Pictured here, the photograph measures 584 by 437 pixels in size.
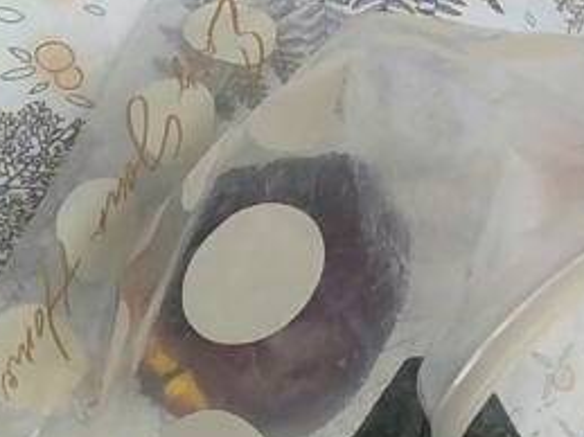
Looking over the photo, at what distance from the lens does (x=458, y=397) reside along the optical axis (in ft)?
0.391

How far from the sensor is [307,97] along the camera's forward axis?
313mm

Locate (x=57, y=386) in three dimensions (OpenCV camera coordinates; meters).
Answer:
(-0.067, 0.050, 0.297)

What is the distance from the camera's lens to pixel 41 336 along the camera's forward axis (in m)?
0.299

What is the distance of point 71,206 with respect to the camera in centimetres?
31.0

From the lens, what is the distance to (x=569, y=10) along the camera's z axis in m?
0.379

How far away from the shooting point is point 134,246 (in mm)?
309

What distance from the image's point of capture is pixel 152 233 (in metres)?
0.309

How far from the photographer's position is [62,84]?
31.7 cm

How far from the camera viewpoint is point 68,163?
0.313 meters
